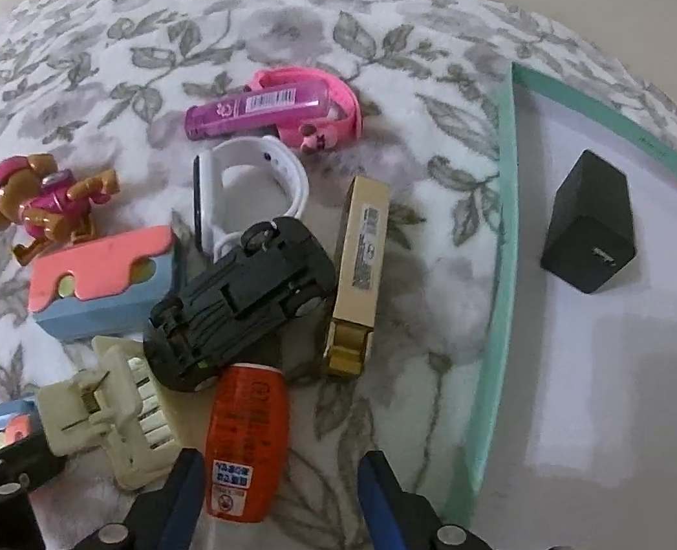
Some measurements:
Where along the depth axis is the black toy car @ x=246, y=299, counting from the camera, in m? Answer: It's 0.129 metres away.
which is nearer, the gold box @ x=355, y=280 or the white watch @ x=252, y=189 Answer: The gold box is closer.
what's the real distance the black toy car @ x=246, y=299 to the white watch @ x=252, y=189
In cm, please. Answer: ~7.1 centimetres
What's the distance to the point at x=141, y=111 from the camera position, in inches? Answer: It's about 8.2 inches away.
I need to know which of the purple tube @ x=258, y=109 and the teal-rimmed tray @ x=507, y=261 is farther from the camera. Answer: The purple tube, I'd say.
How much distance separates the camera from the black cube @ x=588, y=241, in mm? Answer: Estimated at 140 millimetres.
